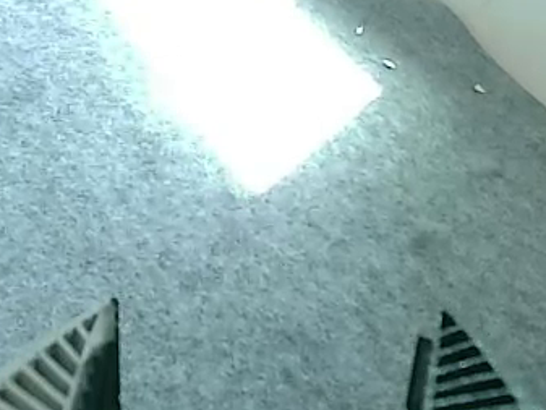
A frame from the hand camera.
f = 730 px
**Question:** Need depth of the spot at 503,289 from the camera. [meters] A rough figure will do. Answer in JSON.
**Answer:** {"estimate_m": 0.40}

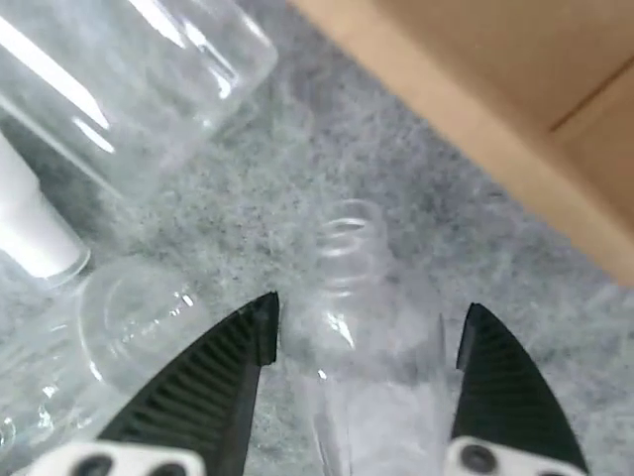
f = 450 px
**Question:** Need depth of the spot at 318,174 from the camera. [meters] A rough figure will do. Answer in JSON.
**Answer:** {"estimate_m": 0.12}

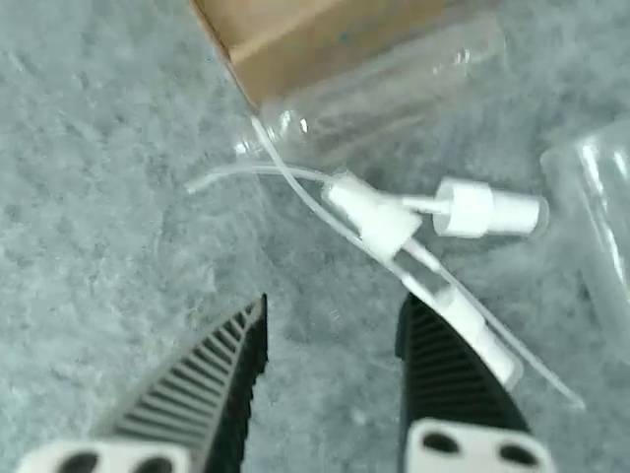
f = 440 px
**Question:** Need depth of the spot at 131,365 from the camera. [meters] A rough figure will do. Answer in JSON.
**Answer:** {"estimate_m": 0.21}

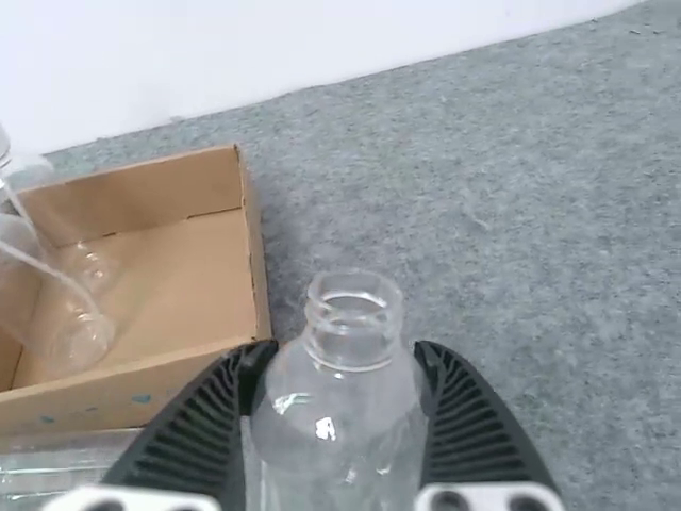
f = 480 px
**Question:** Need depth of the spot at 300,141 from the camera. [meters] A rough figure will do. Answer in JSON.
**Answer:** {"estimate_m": 0.41}

